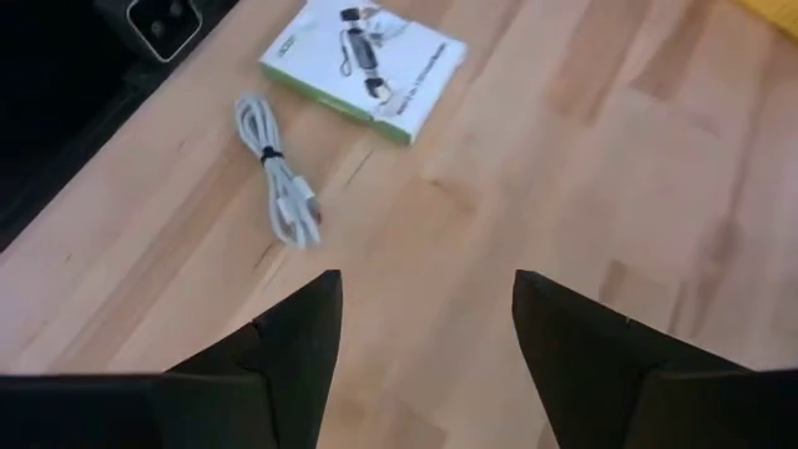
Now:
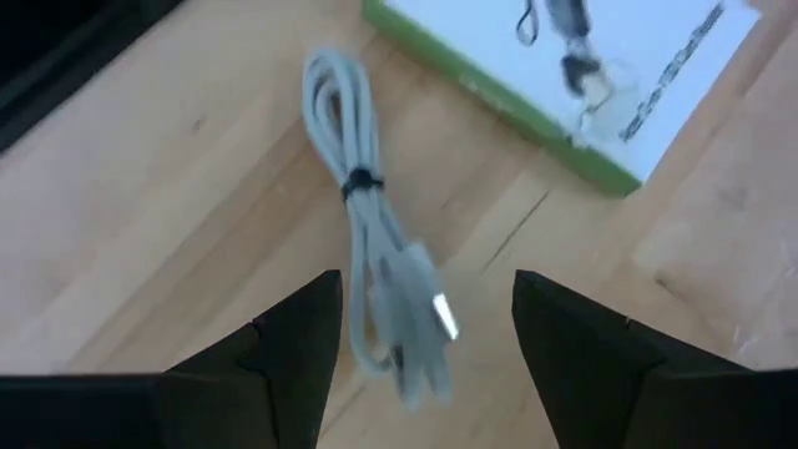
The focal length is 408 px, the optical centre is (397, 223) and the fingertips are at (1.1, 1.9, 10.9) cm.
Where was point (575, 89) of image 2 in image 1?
[373, 94]
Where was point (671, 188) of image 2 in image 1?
[435, 138]
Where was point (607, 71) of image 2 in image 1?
[388, 83]
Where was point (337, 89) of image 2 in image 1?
[253, 113]
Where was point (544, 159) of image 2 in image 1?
[370, 133]
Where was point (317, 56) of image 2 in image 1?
[240, 99]
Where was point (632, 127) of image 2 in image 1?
[402, 108]
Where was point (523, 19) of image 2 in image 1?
[343, 64]
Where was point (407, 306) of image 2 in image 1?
[295, 202]
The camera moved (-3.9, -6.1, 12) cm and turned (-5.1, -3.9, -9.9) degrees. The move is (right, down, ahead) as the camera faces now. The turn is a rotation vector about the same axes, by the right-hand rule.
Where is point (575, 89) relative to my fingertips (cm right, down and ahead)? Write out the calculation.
Same point in image 1: (373, 94)
Lens distortion: small
With the camera's turn undone = (373, 94) rotated by (5.1, 3.9, 9.9) degrees = (427, 53)
Shift in x = 427 − 575 = -148 px
Pixels from centre = 427 − 397 = 30 px
Depth = (focal length × move right − pixels from centre × move ahead) / shift = (408 × (-3.9) − 30 × 12) / (-148) = (-1591.2 − 360) / (-148) = -1951.2 / (-148) = 13.2 cm
Right of the camera = (x − centre x) × depth / focal length = (575 − 397) × 13.2 / 408 = 5.8 cm
Down from the camera = (y − centre y) × depth / focal length = (89 − 223) × 13.2 / 408 = -4.3 cm
From the fingertips = (right, down, depth) − fingertips = (5.8, -4.3, 13.2) − (1.1, 1.9, 10.9) = (4.7, -6.2, 2.3) cm
Between the fingers? no
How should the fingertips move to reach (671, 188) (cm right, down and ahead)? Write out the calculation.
Same point in image 1: (435, 138)
Lens distortion: small
With the camera's turn undone = (435, 138) rotated by (5.1, 3.9, 9.9) degrees = (482, 109)
Shift in x = 482 − 671 = -189 px
Pixels from centre = 482 − 397 = 85 px
Depth = (focal length × move right − pixels from centre × move ahead) / shift = (408 × (-3.9) − 85 × 12) / (-189) = (-1591.2 − 1020) / (-189) = -2611.2 / (-189) = 13.8 cm
Right of the camera = (x − centre x) × depth / focal length = (671 − 397) × 13.8 / 408 = 9.3 cm
Down from the camera = (y − centre y) × depth / focal length = (188 − 223) × 13.8 / 408 = -1.2 cm
From the fingertips = (right, down, depth) − fingertips = (9.3, -1.2, 13.8) − (1.1, 1.9, 10.9) = (8.2, -3.1, 2.9) cm
Between the fingers? no
